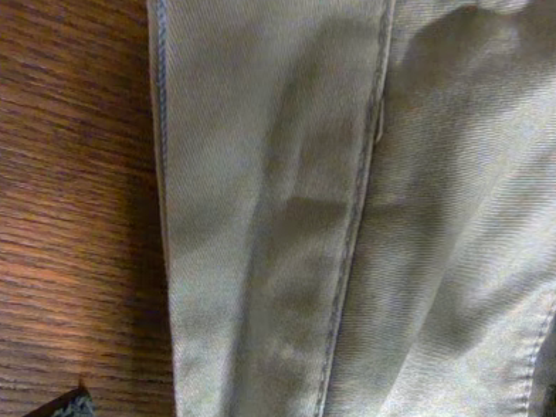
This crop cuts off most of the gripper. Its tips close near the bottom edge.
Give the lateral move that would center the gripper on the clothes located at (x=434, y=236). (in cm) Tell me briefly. Approximately 2.8 cm right.
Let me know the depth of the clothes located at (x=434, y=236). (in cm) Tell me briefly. Somewhere near 11.0 cm.
